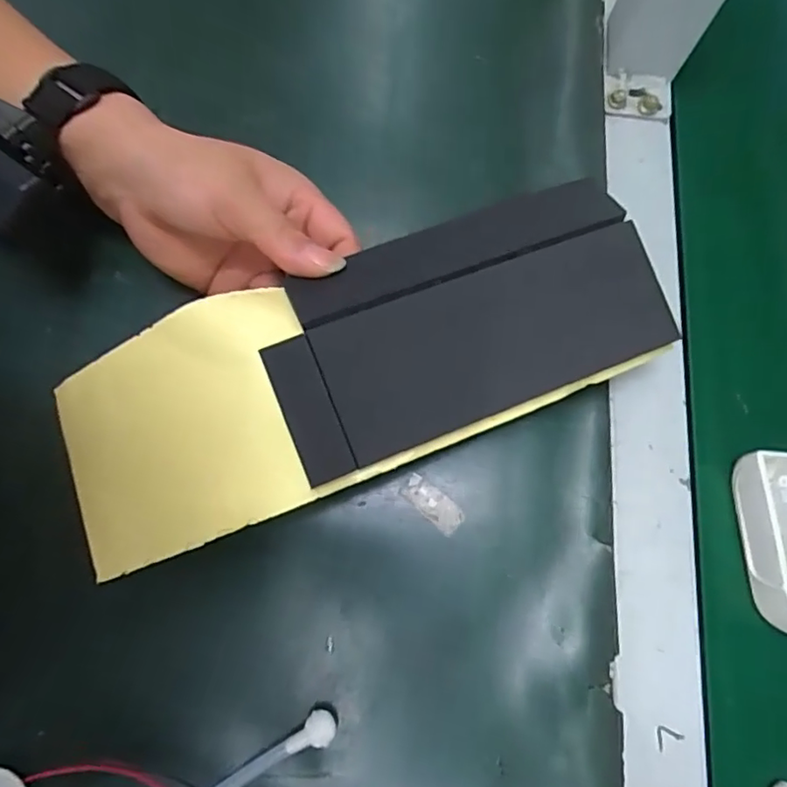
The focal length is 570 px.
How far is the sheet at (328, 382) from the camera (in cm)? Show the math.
Opposite edges: (71, 477), (642, 246)
True size ~ 27.1 cm
Size in pixels = sqrt((642 - 71)**2 + (477 - 246)**2) = 616 px
Distance from the camera = focal length * true size / size in pixels = 570 * 27.1 / 616 = 25.1 cm
